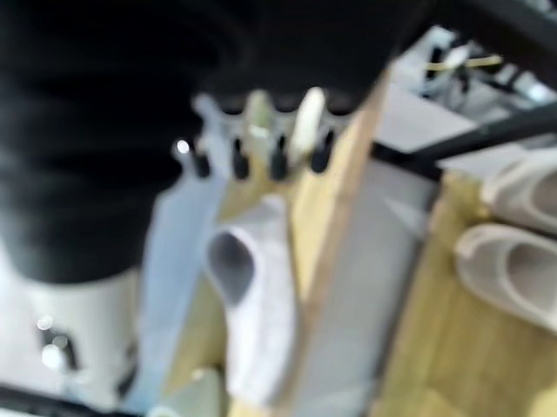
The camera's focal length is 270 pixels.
Depth reading at the spot at pixel column 58, row 239 in millimeters? A rough figure will do. Format: JSON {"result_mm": 78}
Depth to the spot at pixel column 139, row 193, please. Report lengths in millimeters. A rough figure will do. Format: JSON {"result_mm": 93}
Less than 70 millimeters between the lens and the spot at pixel column 383, row 71? Format: JSON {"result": false}
Say the depth of the spot at pixel column 53, row 256. Report lengths in millimeters. A rough figure will do. Format: JSON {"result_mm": 83}
